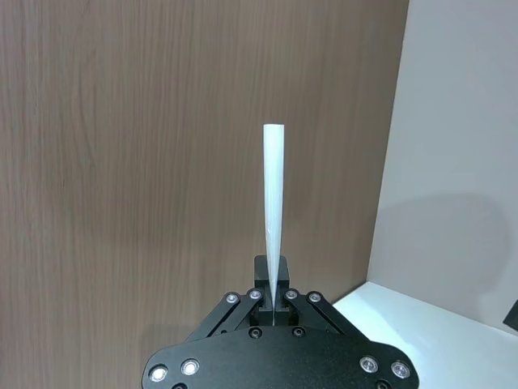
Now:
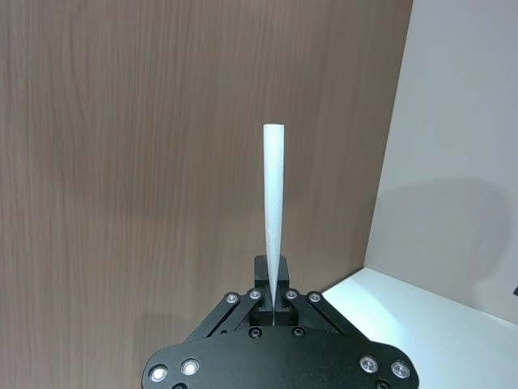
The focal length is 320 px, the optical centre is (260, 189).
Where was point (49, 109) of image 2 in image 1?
[60, 152]
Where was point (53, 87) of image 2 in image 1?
[63, 132]
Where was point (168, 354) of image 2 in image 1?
on the gripper
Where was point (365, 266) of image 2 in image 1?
[368, 280]
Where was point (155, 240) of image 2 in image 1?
[161, 268]
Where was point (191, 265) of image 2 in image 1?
[195, 290]
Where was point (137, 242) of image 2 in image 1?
[143, 271]
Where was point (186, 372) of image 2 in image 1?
on the gripper
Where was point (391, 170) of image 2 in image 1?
[391, 184]
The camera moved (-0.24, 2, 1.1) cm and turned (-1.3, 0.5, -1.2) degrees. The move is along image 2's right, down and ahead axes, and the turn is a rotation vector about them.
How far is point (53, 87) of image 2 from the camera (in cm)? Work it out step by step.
Match in image 1: (63, 132)
Lens distortion: small
Corrected for the turn = (63, 132) rotated by (1.3, -0.5, 1.2) degrees = (60, 120)
Parallax in y = 120 - 87 = 33 px
Pixels from centre = 120 - 189 = -69 px
Depth = (focal length * move down - pixels from centre * move ahead) / parallax = (320 * 2 - (-69) * 1.1) / 33 = (640 - (-75.9)) / 33 = 715.9 / 33 = 21.7 cm
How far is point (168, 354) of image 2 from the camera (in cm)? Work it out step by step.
Match in image 1: it moves with the camera, so can't triangulate
Depth ≈ 11.9 cm
